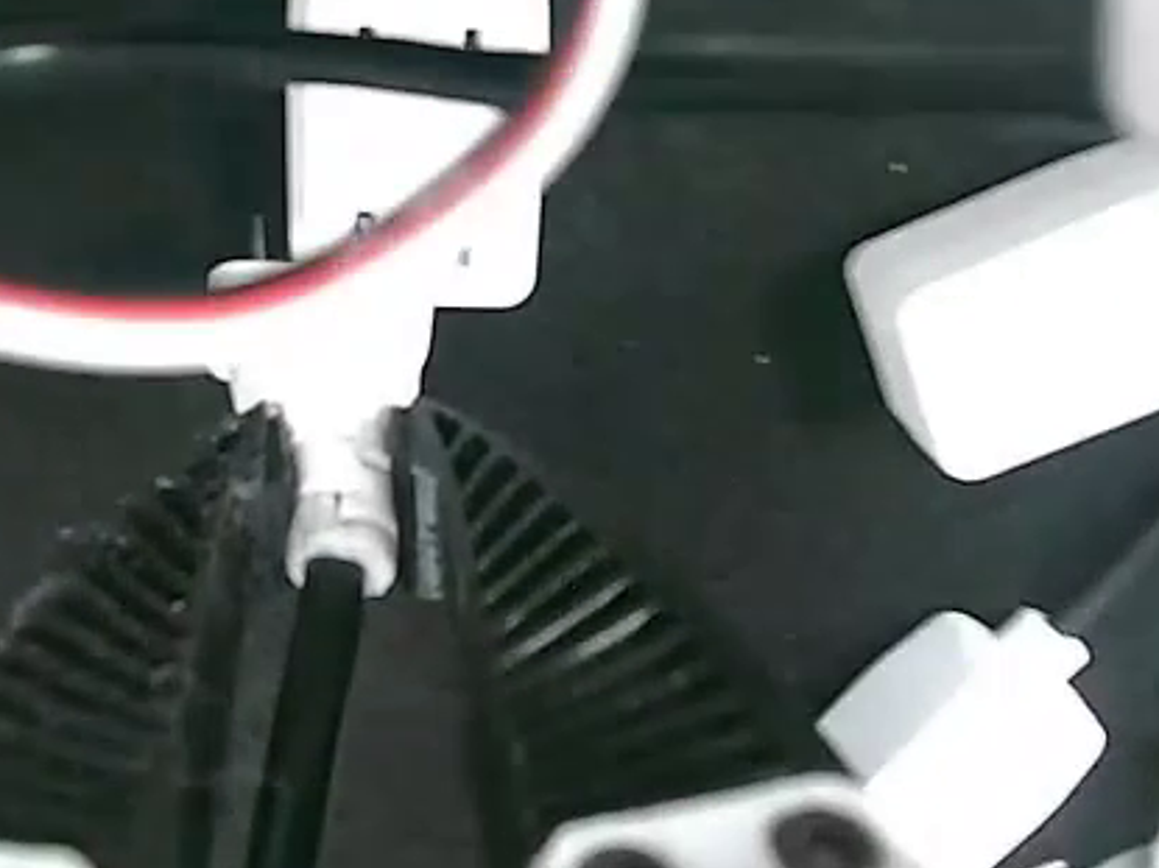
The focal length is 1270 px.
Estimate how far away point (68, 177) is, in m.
0.166
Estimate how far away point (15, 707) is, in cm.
8.9
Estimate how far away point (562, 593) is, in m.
0.102
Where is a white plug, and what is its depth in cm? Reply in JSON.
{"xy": [1112, 283], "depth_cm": 15.3}
